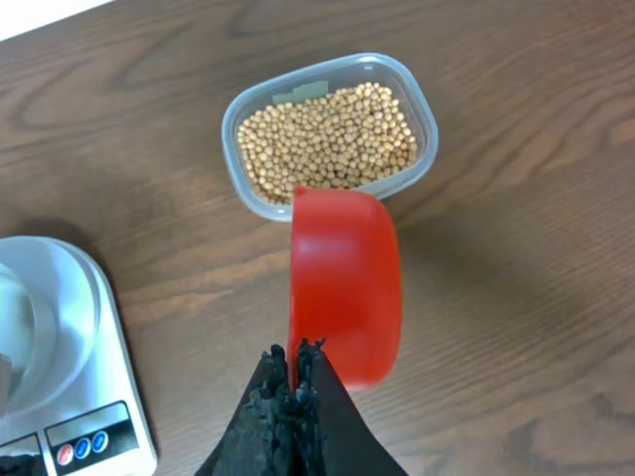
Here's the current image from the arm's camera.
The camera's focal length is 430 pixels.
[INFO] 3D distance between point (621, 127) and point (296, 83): 12 inches
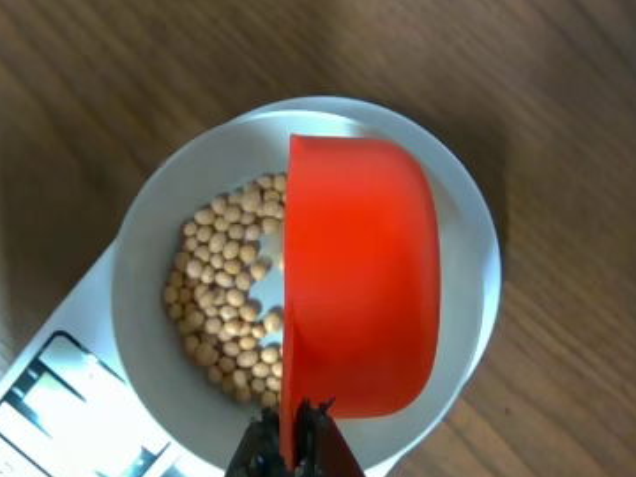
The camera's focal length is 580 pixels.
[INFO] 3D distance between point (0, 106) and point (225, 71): 4 inches
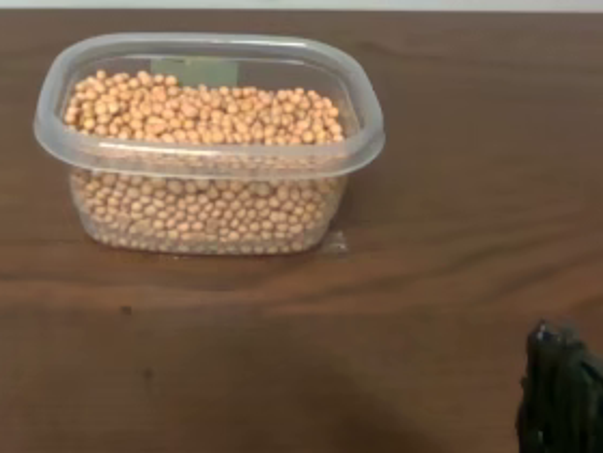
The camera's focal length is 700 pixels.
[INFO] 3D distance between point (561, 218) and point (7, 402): 12 inches
